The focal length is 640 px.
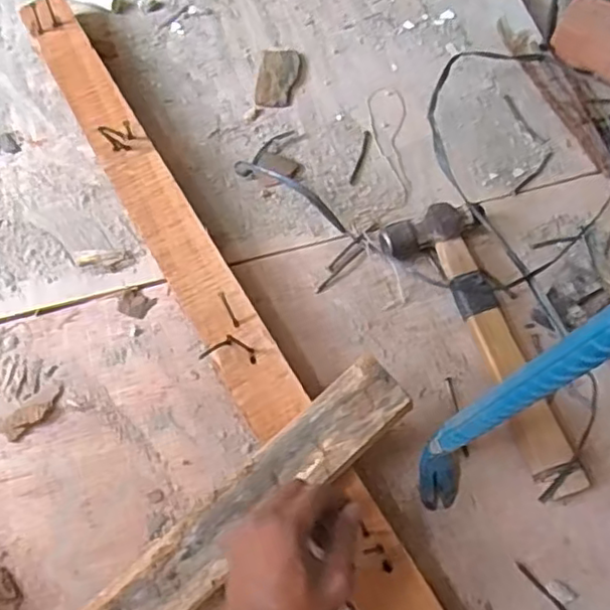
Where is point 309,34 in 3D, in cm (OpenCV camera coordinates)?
(0.6, -33.6, 78.9)

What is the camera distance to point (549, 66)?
74.5cm

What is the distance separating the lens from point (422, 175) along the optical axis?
699 mm

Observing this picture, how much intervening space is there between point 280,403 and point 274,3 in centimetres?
53.7

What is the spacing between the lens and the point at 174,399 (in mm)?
604

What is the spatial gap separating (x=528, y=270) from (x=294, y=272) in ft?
0.79

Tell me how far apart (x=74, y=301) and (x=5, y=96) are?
0.30m

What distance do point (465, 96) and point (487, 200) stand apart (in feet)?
0.47

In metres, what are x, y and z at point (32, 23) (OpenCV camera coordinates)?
(-0.316, -0.326, 0.737)

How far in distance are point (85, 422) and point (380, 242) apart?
34.0 centimetres

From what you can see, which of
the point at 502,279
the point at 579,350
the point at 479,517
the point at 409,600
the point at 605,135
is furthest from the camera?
the point at 605,135

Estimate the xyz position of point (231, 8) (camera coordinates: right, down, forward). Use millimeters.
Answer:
(-95, -380, 814)

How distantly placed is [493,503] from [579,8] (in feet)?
1.87

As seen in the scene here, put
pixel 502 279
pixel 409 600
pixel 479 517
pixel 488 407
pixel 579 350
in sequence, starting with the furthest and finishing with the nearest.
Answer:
pixel 502 279 → pixel 479 517 → pixel 409 600 → pixel 488 407 → pixel 579 350

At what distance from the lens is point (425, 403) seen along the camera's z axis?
1.966ft

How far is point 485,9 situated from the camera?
0.79 metres

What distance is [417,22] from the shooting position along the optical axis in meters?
0.79

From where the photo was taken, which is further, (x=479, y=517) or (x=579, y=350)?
(x=479, y=517)

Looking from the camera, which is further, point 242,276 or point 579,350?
point 242,276

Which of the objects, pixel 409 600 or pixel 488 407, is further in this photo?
pixel 409 600

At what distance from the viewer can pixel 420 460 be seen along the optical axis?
562mm

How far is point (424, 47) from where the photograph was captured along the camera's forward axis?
0.78m

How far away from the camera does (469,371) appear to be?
60.9cm
